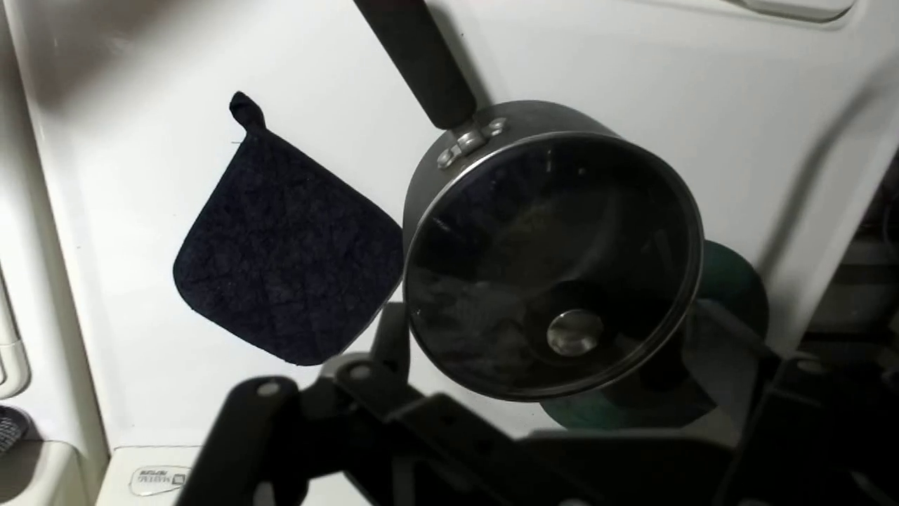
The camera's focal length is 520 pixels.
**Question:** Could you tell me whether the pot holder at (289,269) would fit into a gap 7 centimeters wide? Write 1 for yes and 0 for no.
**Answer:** 0

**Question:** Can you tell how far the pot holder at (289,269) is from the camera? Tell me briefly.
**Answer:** Maybe 41.8 centimeters.

